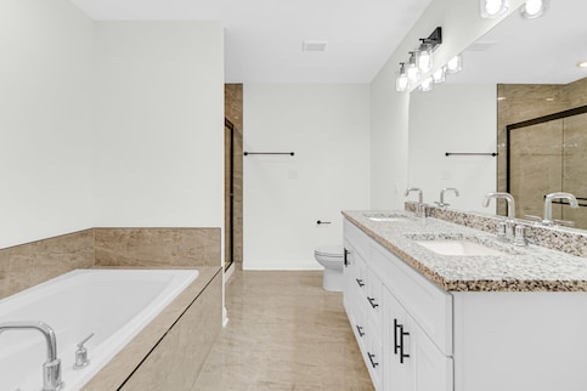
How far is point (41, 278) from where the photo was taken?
2386 mm

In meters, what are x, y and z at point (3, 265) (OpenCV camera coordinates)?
(-1.51, 0.36, 2.09)

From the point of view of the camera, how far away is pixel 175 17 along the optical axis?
2.84m

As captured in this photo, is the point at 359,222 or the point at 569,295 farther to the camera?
the point at 359,222

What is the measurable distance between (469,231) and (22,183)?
245cm

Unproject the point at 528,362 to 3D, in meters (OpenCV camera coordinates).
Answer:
(0.60, 0.43, 1.01)

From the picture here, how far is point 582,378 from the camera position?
39.3 inches

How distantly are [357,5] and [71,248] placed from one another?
2.51 metres

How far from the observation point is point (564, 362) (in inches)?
39.5

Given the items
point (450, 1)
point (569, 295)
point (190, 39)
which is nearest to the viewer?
point (569, 295)

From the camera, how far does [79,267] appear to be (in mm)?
2753

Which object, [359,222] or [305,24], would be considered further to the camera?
[305,24]

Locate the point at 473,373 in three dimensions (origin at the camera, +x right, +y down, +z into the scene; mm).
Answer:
(459, 454, 1005)

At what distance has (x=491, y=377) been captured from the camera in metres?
1.00

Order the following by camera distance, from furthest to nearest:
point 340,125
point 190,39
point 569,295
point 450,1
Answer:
1. point 340,125
2. point 190,39
3. point 450,1
4. point 569,295

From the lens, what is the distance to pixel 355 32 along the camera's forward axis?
3.09 metres

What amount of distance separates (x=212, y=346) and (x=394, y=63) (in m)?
2.80

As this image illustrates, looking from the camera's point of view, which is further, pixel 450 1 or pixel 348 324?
pixel 348 324

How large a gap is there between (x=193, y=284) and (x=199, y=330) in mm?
293

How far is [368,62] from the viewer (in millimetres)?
3845

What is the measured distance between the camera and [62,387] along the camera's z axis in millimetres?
1145

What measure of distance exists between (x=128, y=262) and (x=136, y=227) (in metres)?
0.26

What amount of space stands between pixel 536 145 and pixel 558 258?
1.90 ft
